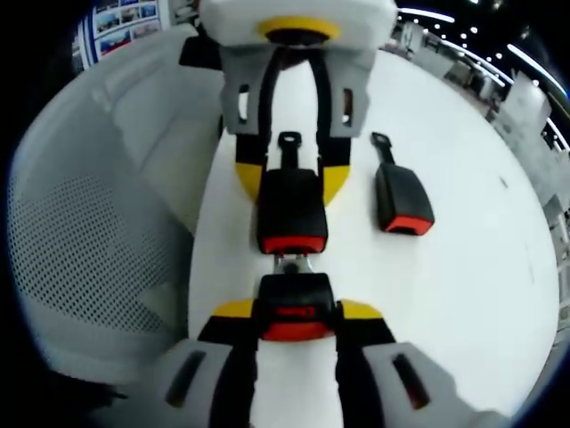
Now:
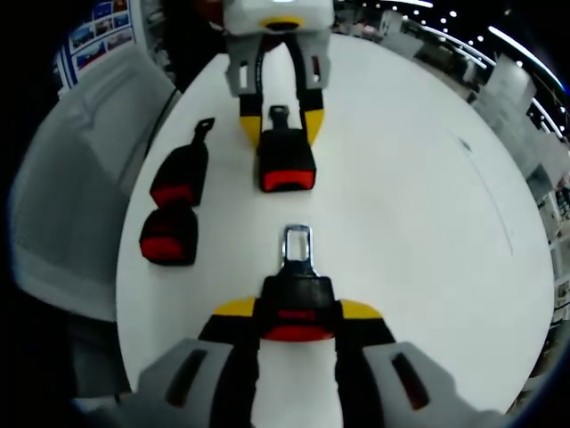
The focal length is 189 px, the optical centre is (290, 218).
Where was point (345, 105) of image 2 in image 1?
[419, 138]
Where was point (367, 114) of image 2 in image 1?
[438, 150]
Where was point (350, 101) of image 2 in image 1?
[421, 133]
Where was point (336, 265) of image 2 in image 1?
[441, 303]
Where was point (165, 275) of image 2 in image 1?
hidden
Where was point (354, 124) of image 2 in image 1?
[432, 162]
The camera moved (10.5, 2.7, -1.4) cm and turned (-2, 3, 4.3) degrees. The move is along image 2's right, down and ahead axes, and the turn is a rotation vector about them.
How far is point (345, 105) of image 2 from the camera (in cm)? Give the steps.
Match in image 1: (419, 138)
Lens distortion: too large to triangulate
Depth by eye ≈ 26.6 cm
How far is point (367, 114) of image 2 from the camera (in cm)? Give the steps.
Match in image 1: (438, 150)
Lens distortion: too large to triangulate
Depth by eye ≈ 25.7 cm
